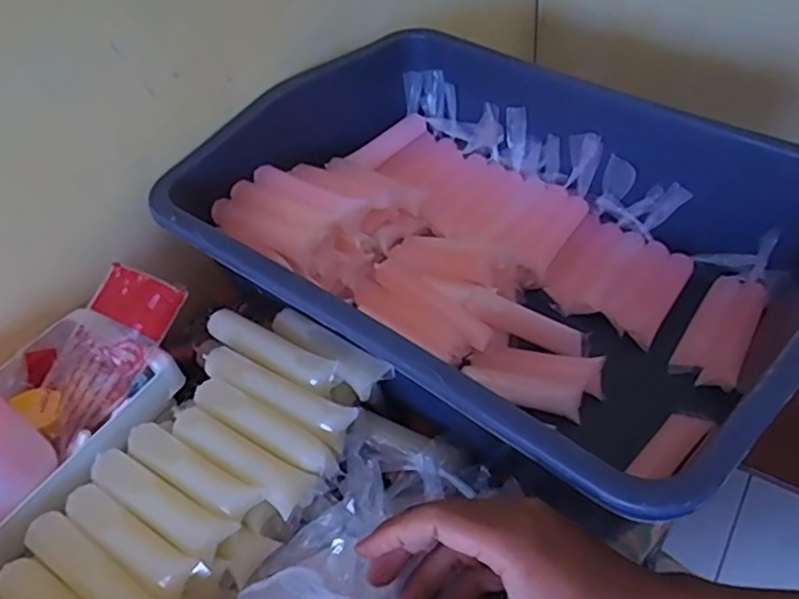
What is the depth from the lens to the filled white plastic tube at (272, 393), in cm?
47.6
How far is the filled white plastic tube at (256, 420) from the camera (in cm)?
46.1
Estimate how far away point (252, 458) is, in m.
0.432
